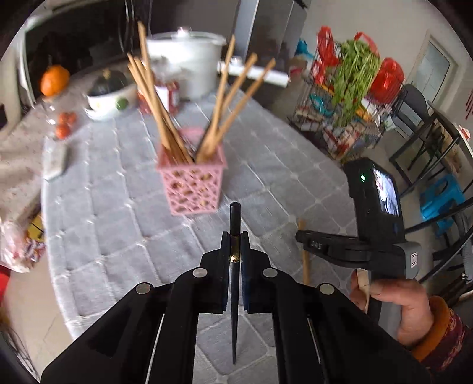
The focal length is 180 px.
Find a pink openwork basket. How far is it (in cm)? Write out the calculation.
Position in the image: (192, 187)
Edge pixels: (163, 180), (221, 179)
Size in pixels = √((221 - 163)² + (180 - 179)²) = 58 px
Real size ≈ 6.8 cm
Distance = focal length · real size / size in pixels = 180 · 6.8 / 58 = 21.1 cm
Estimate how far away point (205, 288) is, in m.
0.071
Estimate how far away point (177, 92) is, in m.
0.349
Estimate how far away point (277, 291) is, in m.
0.067
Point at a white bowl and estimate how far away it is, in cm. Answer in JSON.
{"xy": [102, 104], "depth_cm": 30.4}
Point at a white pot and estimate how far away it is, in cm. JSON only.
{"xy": [196, 52], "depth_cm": 32.8}
